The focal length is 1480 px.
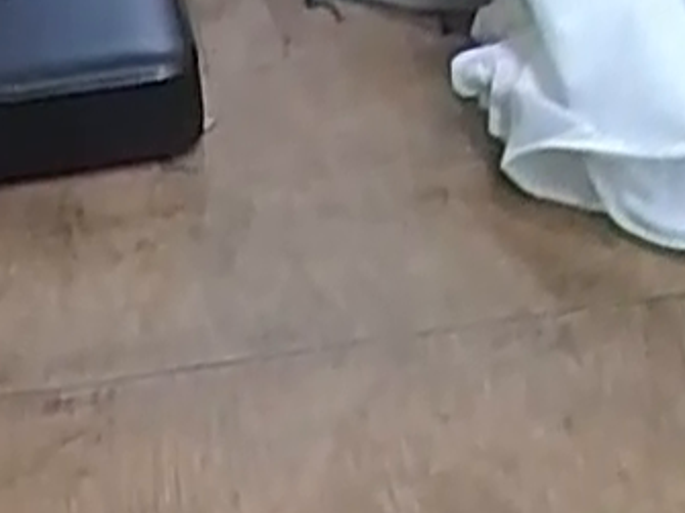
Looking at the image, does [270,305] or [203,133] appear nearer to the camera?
[270,305]

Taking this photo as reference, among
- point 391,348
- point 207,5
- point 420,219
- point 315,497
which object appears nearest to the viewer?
point 315,497

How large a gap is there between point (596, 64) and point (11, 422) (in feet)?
0.407

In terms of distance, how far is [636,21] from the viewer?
276 mm

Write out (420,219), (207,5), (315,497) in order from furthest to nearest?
(207,5)
(420,219)
(315,497)

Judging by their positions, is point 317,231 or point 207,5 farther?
point 207,5

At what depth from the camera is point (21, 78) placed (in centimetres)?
30.2

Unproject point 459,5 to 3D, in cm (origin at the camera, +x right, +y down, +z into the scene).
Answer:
(2.6, -5.7, 33.9)

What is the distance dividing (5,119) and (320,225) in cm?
6.8

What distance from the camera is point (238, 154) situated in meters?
0.316

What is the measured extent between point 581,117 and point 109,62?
0.096 metres

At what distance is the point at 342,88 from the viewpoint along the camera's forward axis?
1.082 feet

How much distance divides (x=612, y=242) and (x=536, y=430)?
0.170 ft

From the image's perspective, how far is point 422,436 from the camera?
0.827 feet

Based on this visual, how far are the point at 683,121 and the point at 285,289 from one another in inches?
3.08

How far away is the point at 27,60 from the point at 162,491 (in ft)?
0.348

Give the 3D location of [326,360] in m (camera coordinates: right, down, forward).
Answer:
(-0.003, 0.019, 0.267)

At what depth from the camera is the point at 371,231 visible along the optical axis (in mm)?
295

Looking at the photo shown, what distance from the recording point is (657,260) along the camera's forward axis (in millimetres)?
280

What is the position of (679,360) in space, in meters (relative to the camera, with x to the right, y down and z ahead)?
(0.059, 0.018, 0.263)

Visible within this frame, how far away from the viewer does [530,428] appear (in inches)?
9.88

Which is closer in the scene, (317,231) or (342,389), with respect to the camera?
(342,389)

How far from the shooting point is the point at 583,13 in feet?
0.916
